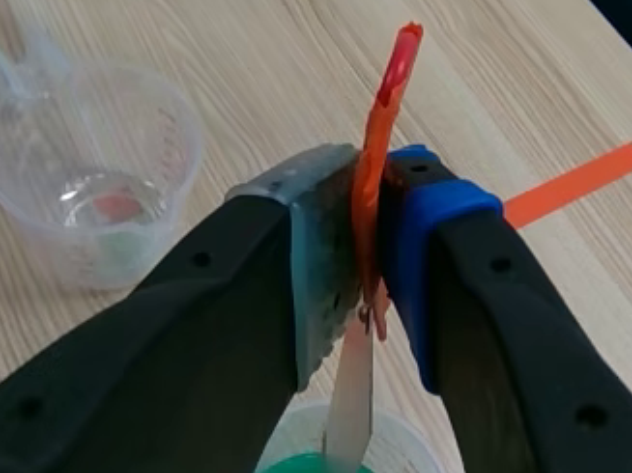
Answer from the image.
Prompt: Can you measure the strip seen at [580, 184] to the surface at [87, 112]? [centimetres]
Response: The direct distance between the strip seen at [580, 184] and the surface at [87, 112] works out to 30.2cm.

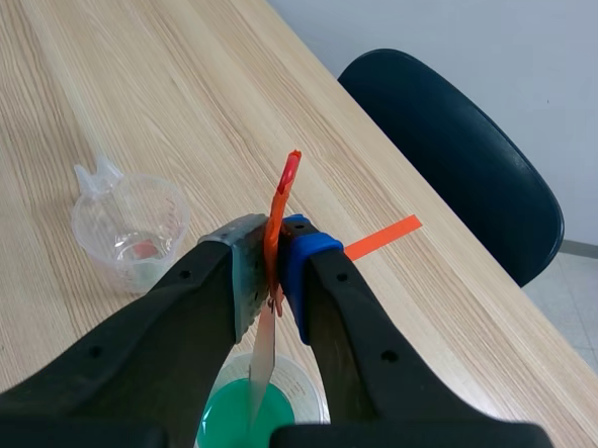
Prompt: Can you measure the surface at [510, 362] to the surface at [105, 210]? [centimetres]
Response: The direct distance between the surface at [510, 362] and the surface at [105, 210] works out to 48.0cm.

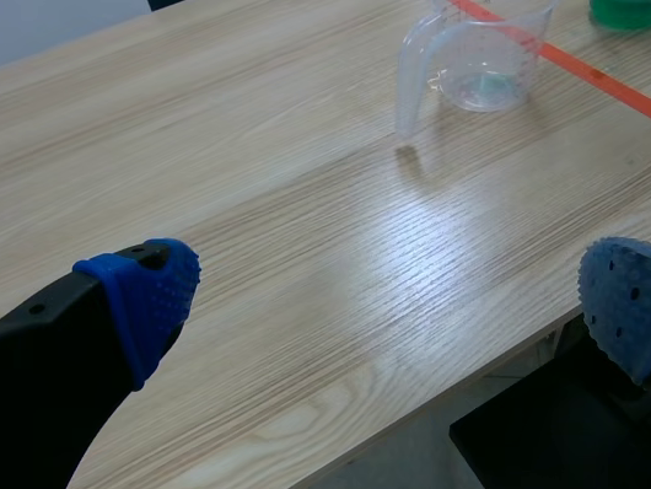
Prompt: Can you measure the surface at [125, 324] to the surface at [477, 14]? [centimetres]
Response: The direct distance between the surface at [125, 324] and the surface at [477, 14] works out to 40.6cm.

